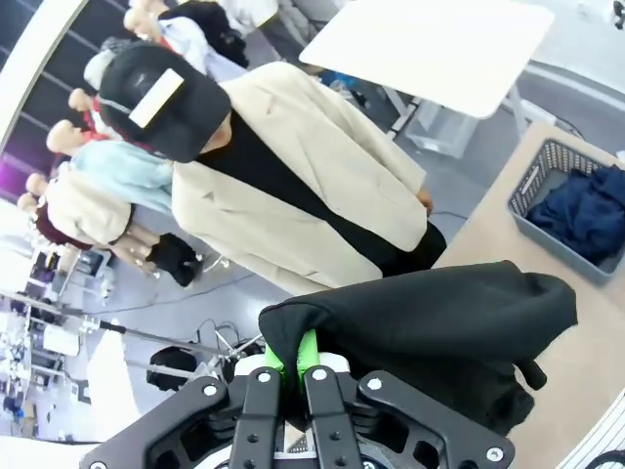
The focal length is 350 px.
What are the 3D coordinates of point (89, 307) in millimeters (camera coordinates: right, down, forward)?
(-3415, 1069, 4597)

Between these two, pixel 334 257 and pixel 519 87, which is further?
pixel 519 87

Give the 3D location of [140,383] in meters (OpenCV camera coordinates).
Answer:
(-1.739, 1.473, 3.069)

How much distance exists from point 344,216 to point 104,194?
2374 mm

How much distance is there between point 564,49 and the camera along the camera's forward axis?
143.7 centimetres

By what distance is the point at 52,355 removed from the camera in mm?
4798

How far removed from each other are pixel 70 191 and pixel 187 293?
1.439 metres

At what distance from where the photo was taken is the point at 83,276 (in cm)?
464.2

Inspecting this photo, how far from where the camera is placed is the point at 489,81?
98.5cm

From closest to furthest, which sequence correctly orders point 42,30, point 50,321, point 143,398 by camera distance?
point 143,398
point 42,30
point 50,321

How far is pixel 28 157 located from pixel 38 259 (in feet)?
6.243

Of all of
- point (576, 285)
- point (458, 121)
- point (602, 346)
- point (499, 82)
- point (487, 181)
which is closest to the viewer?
point (602, 346)

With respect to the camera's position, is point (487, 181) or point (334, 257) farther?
point (487, 181)

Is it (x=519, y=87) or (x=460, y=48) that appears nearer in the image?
(x=460, y=48)

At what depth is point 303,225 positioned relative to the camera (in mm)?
736

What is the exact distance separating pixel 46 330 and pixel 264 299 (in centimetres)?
412.8

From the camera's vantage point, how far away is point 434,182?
2.038m

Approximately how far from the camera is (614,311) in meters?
0.564

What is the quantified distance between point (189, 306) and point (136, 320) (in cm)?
111.7

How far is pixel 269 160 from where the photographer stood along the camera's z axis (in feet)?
2.170

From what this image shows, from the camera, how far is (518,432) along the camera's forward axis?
0.608 meters

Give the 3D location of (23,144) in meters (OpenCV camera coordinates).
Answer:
(-4.828, -1.558, 4.342)

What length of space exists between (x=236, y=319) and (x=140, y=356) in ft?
4.912
